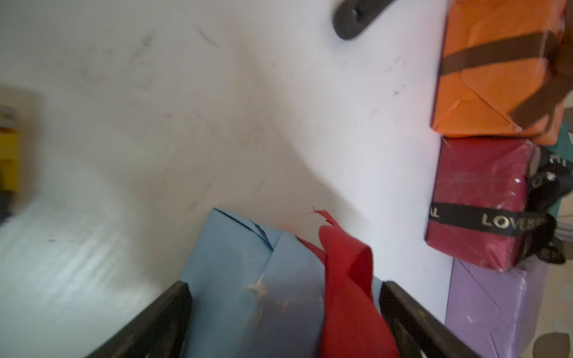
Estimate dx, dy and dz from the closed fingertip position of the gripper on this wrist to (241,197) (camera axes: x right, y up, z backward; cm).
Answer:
(-3.1, 3.8, -4.3)

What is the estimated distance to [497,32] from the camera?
0.629 ft

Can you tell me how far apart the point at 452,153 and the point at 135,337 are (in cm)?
32.2

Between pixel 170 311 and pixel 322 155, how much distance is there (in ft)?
0.44

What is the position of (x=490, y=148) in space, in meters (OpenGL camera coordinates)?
(0.225, 0.032, -0.218)

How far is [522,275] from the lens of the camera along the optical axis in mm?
257

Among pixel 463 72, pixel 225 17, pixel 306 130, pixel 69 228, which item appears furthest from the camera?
pixel 463 72

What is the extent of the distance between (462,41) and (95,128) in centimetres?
32.6

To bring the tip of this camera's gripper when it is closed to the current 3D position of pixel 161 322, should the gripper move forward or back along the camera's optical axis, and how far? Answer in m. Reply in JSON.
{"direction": "back", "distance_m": 0.022}

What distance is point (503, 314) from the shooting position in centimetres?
27.3

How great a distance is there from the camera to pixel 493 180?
21.4cm

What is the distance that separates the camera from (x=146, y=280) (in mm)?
116

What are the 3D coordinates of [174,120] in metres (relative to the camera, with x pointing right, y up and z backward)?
(-0.063, 0.031, -0.113)

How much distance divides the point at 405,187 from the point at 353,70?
0.14 metres

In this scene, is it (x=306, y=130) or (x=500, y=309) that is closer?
(x=306, y=130)

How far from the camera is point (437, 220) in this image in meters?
0.25

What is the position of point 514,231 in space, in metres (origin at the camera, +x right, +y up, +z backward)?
(0.235, -0.050, -0.204)

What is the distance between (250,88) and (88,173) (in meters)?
0.10

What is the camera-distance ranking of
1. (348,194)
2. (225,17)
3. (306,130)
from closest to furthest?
1. (225,17)
2. (306,130)
3. (348,194)

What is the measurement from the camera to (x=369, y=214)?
0.21 metres

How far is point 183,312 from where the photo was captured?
9.0 centimetres

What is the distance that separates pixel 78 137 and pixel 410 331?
161 mm

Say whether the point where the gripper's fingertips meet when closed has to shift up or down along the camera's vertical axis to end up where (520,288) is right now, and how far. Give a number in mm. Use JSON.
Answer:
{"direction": "down", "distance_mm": 84}

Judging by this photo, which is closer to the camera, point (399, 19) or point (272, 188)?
point (272, 188)

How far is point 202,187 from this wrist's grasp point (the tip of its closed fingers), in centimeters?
7.5

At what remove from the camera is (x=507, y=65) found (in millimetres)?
185

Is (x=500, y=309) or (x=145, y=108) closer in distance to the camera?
(x=145, y=108)
